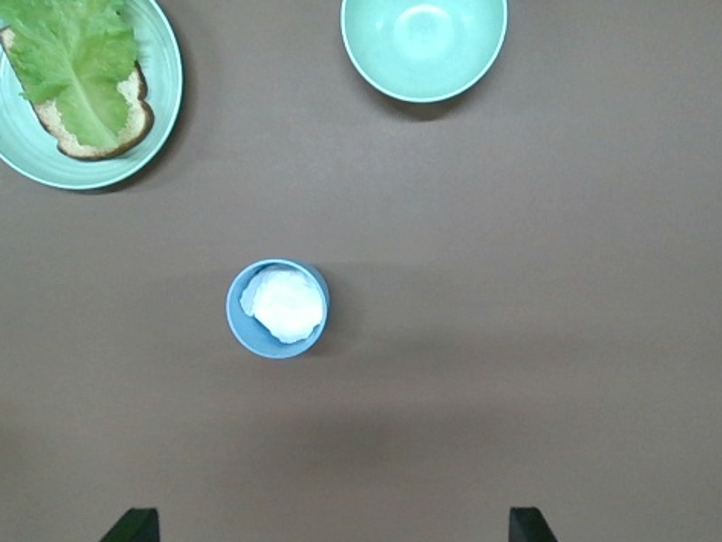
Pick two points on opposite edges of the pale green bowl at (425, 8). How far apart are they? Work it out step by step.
Actual span ≈ 13.5 cm
Edges: (341, 16), (506, 16)
Span in pixels = 506 − 341 = 165 px
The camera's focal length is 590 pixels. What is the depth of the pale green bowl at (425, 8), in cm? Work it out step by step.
Depth = focal length × actual span ÷ span in pixels = 590 × 13.5 ÷ 165 = 48.3 cm
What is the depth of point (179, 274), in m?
0.56
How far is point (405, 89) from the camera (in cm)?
51.4
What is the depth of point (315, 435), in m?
0.58
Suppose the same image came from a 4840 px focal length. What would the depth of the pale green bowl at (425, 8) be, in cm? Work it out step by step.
Depth = focal length × actual span ÷ span in pixels = 4840 × 13.5 ÷ 165 = 396.0 cm
